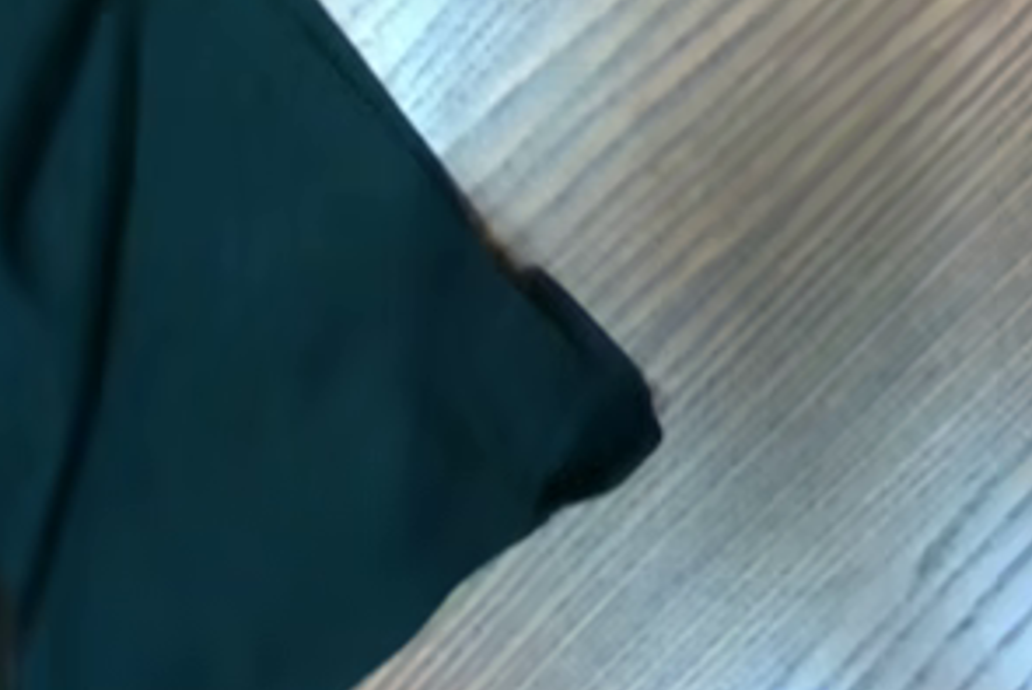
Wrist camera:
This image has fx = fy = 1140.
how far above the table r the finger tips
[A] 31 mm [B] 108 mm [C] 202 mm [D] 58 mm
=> [C] 202 mm
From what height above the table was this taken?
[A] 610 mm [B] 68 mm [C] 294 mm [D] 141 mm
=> [C] 294 mm
